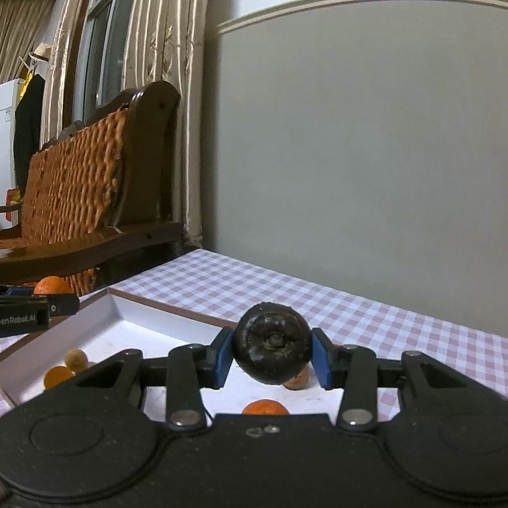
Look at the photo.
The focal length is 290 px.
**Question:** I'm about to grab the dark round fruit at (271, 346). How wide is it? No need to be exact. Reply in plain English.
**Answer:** Close to 37 millimeters.

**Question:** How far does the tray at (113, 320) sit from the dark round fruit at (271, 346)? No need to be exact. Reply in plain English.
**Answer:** Estimated: 320 millimeters.

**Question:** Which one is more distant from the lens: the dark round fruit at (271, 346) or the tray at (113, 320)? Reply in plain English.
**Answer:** The tray is more distant.

